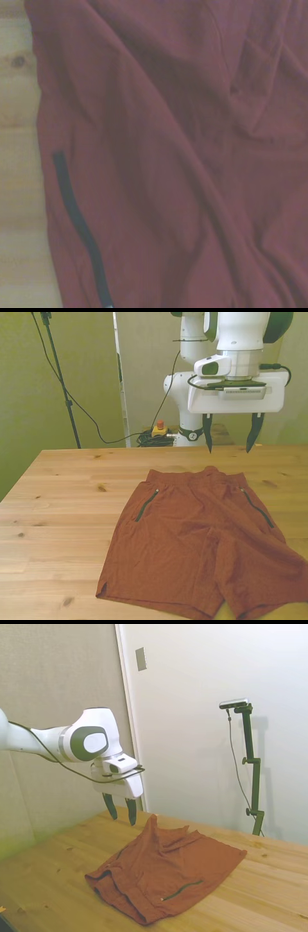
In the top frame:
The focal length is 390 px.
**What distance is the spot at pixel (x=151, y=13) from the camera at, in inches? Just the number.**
14.2

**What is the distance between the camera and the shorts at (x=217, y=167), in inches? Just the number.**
13.6

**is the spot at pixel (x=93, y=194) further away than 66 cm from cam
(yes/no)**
No

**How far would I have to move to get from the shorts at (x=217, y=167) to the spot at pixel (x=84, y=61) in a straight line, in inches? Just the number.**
5.9

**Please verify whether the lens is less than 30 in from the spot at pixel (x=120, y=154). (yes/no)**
Yes

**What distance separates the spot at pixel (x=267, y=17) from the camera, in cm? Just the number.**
36.3

